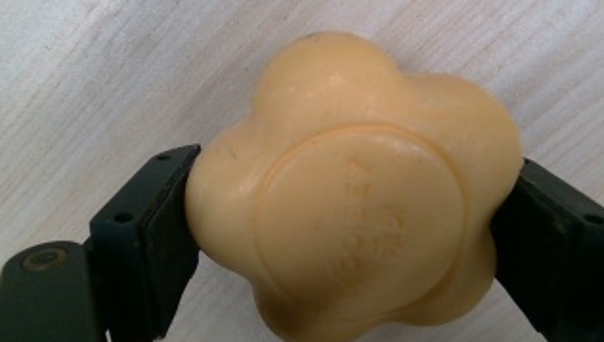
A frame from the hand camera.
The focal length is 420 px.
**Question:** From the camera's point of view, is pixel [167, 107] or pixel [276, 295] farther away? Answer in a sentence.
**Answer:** I'd go with pixel [167, 107].

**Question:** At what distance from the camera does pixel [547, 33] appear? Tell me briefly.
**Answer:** About 10.4 centimeters from the camera.

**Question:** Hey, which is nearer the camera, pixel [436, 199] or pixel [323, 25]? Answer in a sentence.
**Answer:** Pixel [436, 199] is the nearer one.

